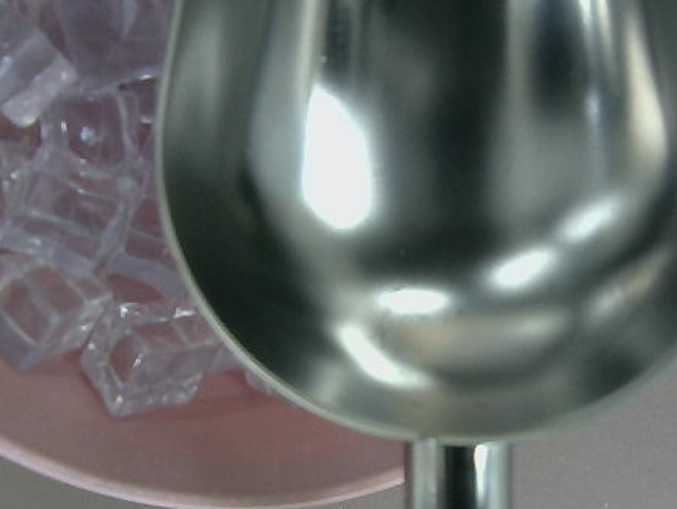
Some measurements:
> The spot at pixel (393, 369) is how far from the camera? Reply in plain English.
In camera coordinates, the spot at pixel (393, 369) has a depth of 4.8 in.
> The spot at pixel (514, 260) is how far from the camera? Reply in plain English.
In camera coordinates, the spot at pixel (514, 260) has a depth of 5.0 in.
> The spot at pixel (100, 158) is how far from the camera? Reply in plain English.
In camera coordinates, the spot at pixel (100, 158) has a depth of 7.1 in.
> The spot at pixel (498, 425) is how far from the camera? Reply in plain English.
In camera coordinates, the spot at pixel (498, 425) has a depth of 4.3 in.
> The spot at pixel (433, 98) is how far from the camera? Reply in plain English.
In camera coordinates, the spot at pixel (433, 98) has a depth of 5.3 in.
